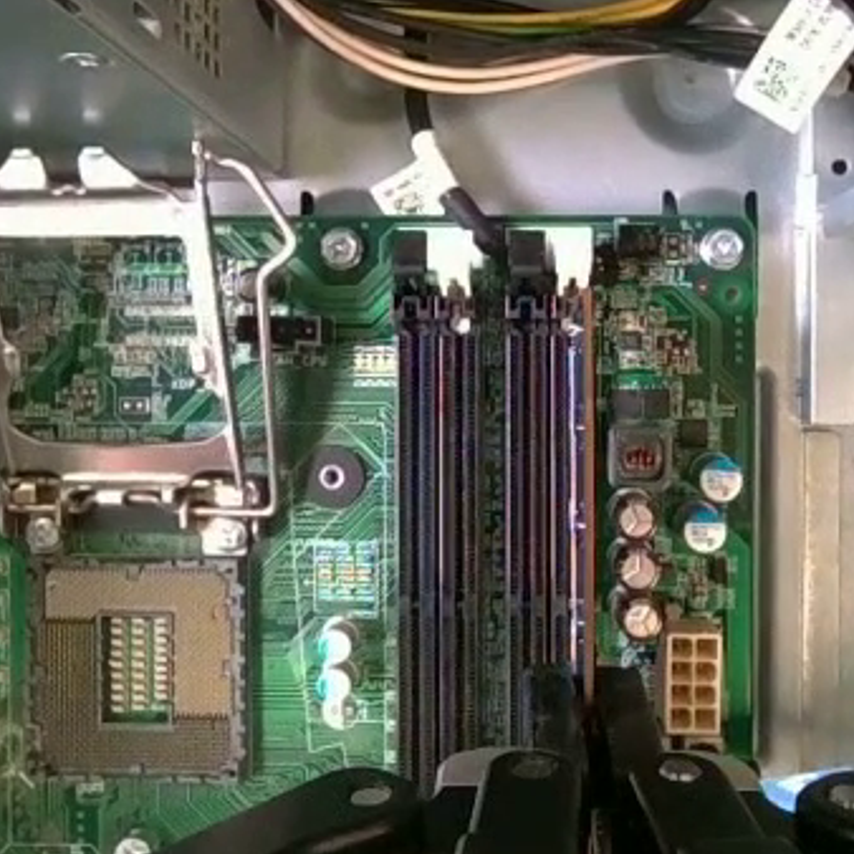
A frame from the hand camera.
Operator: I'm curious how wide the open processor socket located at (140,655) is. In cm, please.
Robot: 3.9 centimetres.
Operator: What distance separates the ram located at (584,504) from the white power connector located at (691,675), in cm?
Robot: 3.6 centimetres.
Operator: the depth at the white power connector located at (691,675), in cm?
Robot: 18.0 centimetres.
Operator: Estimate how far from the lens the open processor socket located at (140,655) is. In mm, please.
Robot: 192 millimetres.
